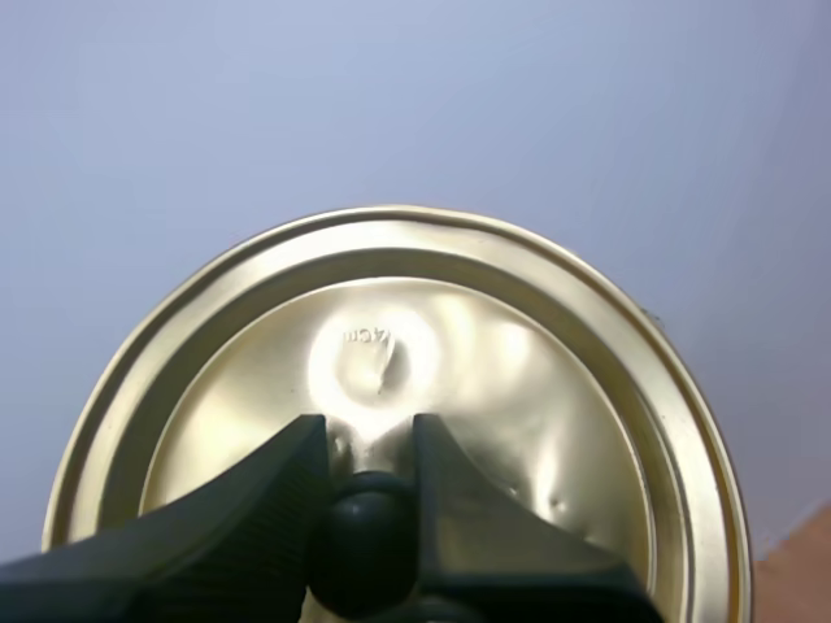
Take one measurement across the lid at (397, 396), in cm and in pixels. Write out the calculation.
True size ≈ 15.9 cm
Endpoints: (112, 363), (718, 434)
Apparent size = √((718 - 112)² + (434 - 363)²) = 610 px
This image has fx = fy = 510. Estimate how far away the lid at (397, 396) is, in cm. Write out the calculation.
Depth = focal length × true size / apparent size = 510 × 15.9 / 610 = 13.3 cm
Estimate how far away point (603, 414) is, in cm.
13.7
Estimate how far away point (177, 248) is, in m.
0.33
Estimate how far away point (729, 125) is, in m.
0.38
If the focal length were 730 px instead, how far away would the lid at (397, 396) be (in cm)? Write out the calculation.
Depth = focal length × true size / apparent size = 730 × 15.9 / 610 = 19.0 cm
